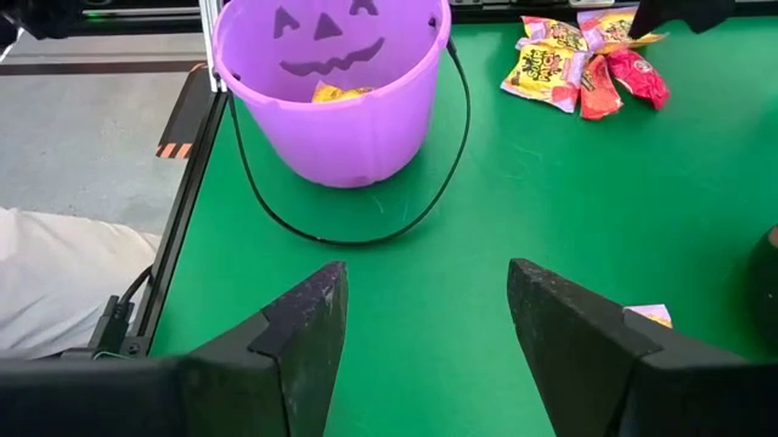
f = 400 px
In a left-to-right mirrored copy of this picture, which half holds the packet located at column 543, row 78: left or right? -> left
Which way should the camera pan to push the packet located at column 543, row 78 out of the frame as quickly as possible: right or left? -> left
